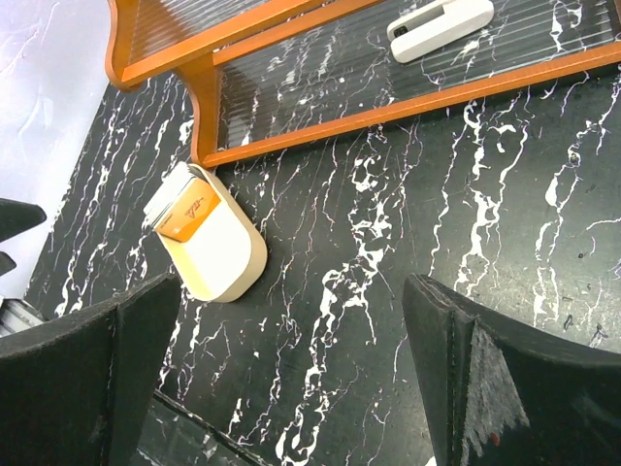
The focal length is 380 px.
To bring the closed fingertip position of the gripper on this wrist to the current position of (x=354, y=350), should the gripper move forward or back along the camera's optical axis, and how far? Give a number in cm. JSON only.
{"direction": "forward", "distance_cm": 23.6}

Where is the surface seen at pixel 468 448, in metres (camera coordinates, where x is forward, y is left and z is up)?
(0.092, -0.038, -0.052)

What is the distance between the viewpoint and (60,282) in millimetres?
639

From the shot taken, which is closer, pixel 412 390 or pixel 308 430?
pixel 412 390

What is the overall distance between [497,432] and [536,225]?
0.311 metres

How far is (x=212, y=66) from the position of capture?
21.92 inches

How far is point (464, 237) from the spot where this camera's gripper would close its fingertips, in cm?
26.5

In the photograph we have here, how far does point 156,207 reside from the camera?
0.481 metres

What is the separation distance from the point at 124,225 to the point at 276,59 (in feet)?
1.120

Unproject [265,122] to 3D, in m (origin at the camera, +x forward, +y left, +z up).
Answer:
(0.514, 0.062, 0.153)

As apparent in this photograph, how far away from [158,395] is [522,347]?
50.9 cm

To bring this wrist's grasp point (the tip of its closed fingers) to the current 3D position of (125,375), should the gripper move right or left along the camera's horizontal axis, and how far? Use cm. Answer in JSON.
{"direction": "left", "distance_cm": 4.2}

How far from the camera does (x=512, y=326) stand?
3.51 inches

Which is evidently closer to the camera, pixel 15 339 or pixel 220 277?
pixel 15 339

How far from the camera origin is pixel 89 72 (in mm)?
714

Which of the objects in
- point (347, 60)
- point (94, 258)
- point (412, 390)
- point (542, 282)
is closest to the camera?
point (542, 282)

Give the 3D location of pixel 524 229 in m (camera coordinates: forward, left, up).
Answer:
(0.342, -0.193, 0.006)

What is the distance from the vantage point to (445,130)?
398mm

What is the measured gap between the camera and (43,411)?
0.227 ft

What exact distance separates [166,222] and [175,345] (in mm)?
158

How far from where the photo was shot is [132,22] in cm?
43.1

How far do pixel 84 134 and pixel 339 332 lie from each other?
2.056 ft

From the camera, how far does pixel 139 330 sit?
110 millimetres

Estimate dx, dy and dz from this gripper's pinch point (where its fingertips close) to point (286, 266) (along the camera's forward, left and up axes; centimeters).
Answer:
(29.6, 2.0, -1.8)

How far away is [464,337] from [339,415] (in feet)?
1.056

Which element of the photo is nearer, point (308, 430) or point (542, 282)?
point (542, 282)

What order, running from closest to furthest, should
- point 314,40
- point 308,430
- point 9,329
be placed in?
point 308,430 < point 314,40 < point 9,329
